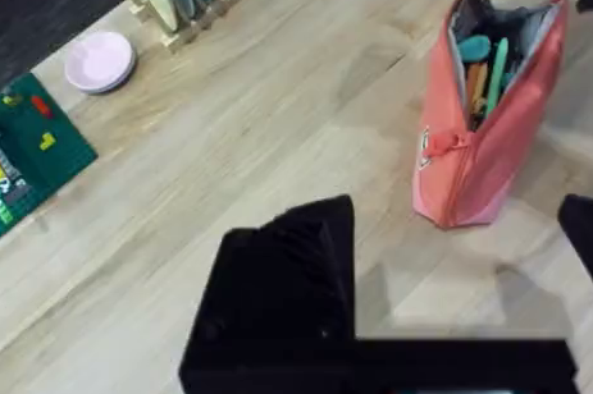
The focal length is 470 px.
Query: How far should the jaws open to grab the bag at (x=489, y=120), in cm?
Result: 10.0 cm
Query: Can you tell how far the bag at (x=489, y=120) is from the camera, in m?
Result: 0.367 m
